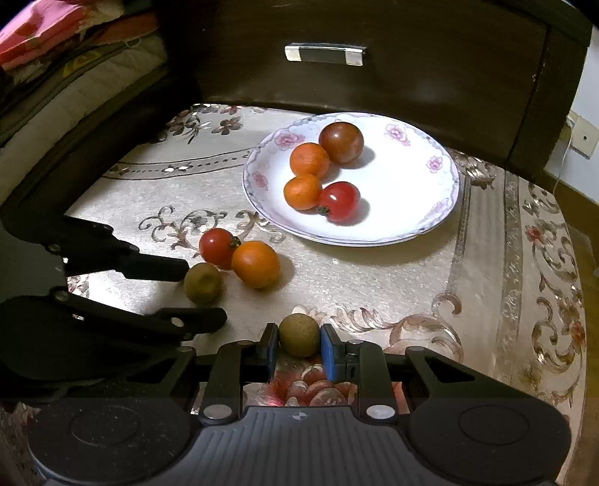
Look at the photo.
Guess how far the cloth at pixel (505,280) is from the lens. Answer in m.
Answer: Roughly 0.172 m
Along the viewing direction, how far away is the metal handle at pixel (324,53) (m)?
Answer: Roughly 0.231 m
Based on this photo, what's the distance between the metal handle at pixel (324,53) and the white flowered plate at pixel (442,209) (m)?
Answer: Roughly 0.206 m
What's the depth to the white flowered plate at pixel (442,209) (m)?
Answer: Roughly 0.177 m
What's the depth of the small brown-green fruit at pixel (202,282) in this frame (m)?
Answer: Roughly 0.178 m
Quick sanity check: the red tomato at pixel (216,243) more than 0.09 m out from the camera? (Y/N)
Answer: Y
